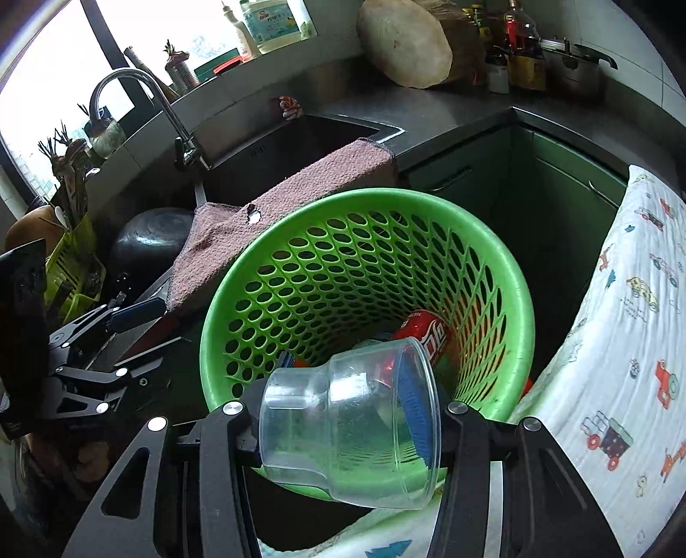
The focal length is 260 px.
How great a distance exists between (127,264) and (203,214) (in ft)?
0.633

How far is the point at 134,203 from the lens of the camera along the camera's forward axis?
22.32 inches

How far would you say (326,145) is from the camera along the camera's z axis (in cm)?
61.4

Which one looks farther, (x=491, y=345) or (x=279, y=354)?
(x=279, y=354)

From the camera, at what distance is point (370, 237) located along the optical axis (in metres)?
0.298

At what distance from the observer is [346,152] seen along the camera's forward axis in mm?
372

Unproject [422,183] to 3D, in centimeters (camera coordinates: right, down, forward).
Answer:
(13.7, -18.6, 40.8)

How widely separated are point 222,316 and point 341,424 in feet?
0.648

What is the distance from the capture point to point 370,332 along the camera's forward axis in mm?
423

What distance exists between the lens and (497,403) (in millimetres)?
121

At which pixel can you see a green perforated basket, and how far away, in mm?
[521,309], 145 mm

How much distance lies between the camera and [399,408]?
75 mm

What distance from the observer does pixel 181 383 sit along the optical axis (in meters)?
0.372

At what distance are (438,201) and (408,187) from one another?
7.82 inches

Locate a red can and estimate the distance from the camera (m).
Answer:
[428,332], 0.291 m

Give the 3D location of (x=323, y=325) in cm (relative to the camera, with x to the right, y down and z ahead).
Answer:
(-2.6, 4.7, 37.3)

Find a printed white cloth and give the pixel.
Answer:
(621, 343)

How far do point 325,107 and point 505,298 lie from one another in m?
0.678

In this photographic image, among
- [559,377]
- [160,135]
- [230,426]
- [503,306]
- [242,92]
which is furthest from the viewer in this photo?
[242,92]

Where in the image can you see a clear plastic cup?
[343,424]
